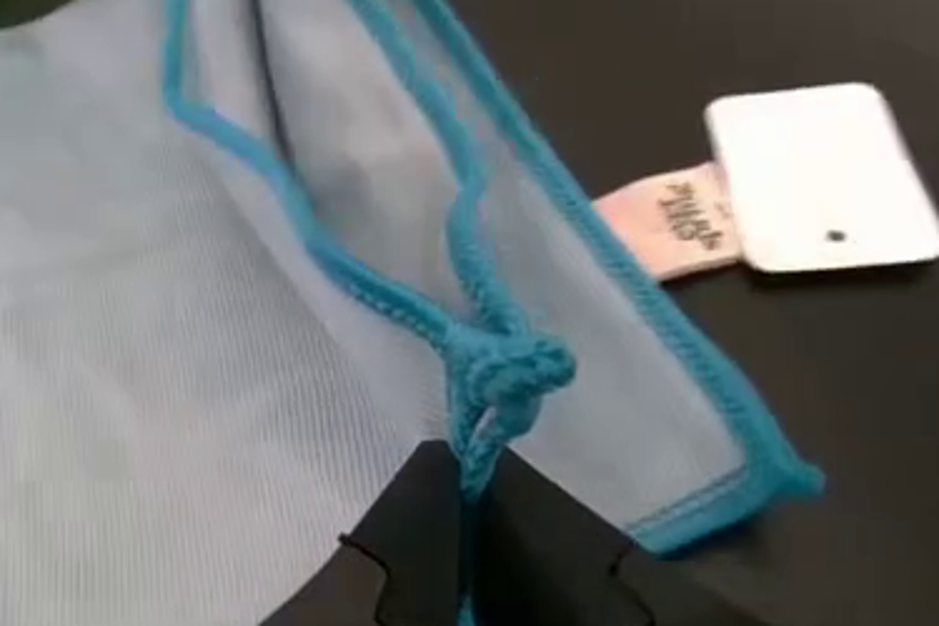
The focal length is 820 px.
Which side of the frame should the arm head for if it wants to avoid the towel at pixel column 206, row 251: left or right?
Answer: right
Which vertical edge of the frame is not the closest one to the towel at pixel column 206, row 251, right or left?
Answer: right
